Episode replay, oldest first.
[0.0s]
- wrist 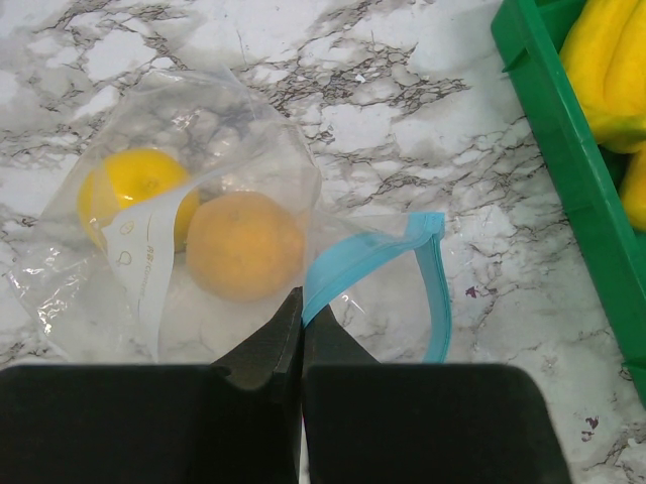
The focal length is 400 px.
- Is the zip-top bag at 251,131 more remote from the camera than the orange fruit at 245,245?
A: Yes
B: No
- A
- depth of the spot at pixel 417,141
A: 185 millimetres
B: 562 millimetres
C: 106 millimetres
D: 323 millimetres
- D
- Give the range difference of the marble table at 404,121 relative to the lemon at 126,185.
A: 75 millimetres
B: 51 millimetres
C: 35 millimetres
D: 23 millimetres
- A
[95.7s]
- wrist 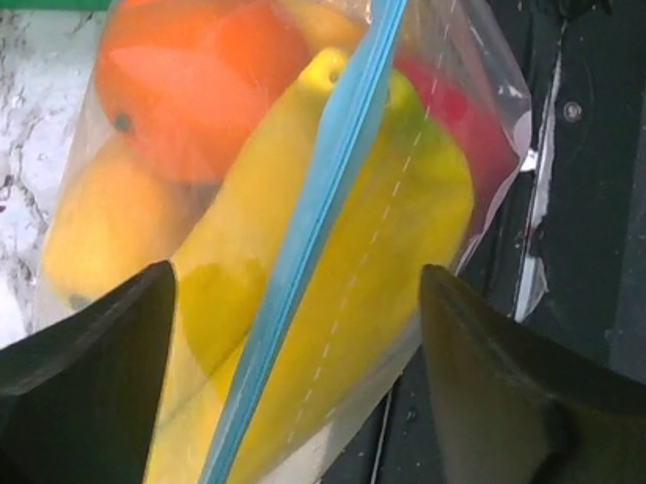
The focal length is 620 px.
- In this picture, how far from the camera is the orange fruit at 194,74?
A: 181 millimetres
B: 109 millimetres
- A
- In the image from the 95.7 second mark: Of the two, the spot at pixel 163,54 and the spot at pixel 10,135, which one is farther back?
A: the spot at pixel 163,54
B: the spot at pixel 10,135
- B
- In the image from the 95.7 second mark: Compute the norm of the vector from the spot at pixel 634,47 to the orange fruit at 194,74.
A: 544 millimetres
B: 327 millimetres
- B
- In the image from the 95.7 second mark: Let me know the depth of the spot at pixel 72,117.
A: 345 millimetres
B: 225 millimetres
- A
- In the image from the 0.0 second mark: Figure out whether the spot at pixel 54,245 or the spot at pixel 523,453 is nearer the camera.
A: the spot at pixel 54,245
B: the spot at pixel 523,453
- B
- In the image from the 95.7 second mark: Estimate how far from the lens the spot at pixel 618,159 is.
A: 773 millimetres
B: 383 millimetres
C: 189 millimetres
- B
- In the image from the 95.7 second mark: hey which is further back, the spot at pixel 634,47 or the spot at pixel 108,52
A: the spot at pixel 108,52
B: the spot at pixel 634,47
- B
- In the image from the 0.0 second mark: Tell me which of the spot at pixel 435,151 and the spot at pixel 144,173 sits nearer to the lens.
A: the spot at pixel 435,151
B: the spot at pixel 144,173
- B
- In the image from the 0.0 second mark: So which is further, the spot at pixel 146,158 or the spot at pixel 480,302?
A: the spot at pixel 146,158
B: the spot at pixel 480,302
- B
